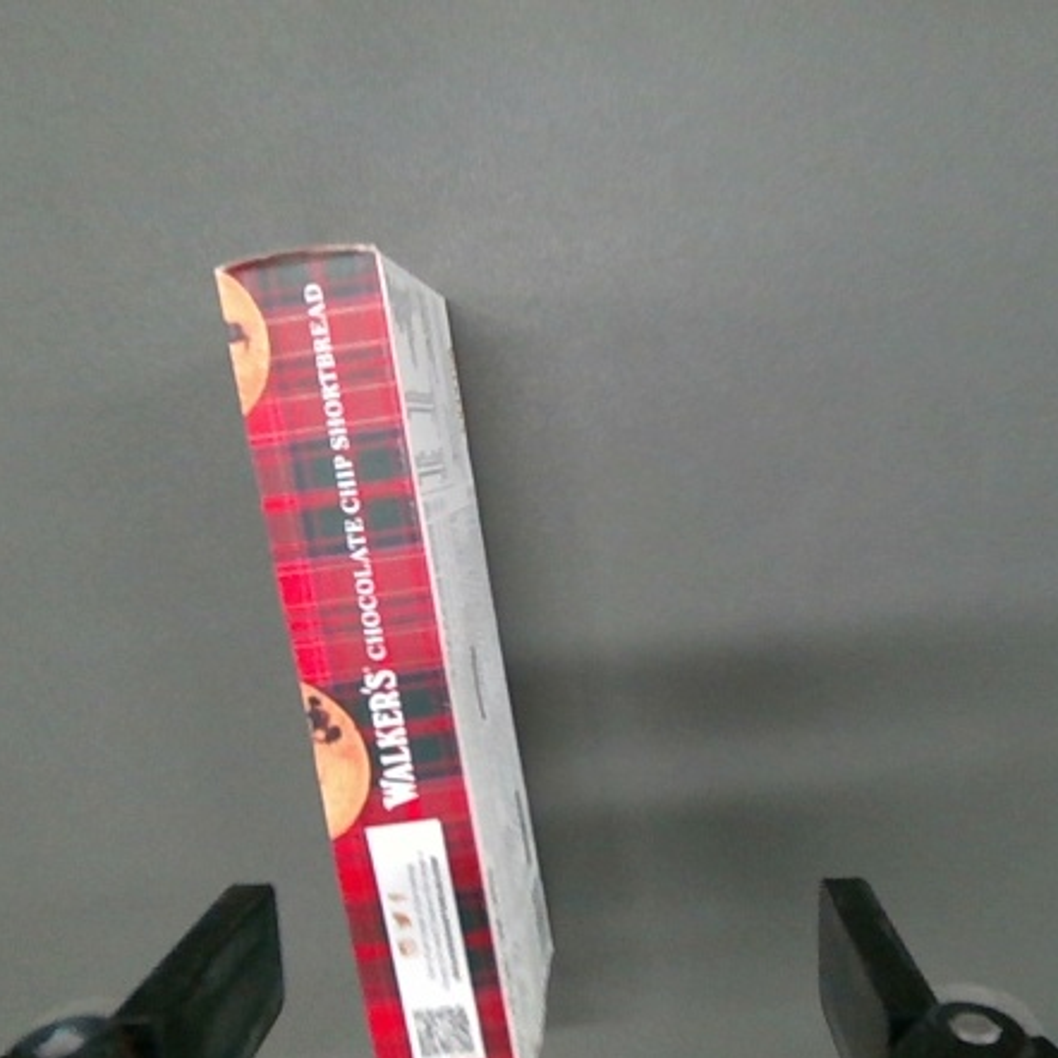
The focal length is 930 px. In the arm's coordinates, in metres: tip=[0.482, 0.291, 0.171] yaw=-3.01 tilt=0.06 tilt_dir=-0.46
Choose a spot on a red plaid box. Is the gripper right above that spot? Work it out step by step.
Red plaid box: at (341, 336)
Spot straight below the gripper: (595, 674)
Error right in the image ~ -0.056 m
Error up in the image ~ 0.105 m
Image right, in the arm's axes = (cos(yaw), sin(yaw)) = (cos(-3.01), sin(-3.01)) = (-0.991, -0.131)
Image up, in the arm's axes = (-sin(yaw), cos(yaw)) = (0.131, -0.991)
Move = error right * image right + error up * image up = -0.056 * (-0.991, -0.131) + 0.105 * (0.131, -0.991) = (0.069, -0.097) m
Target = tip + move = (0.482, 0.291) + (0.069, -0.097) = (0.551, 0.194) m
Length of the move = sqrt(0.069**2 + (-0.097)**2) = 0.119 m
Lined up (within 0.02 m)? 0.119 >= 0.02, so no
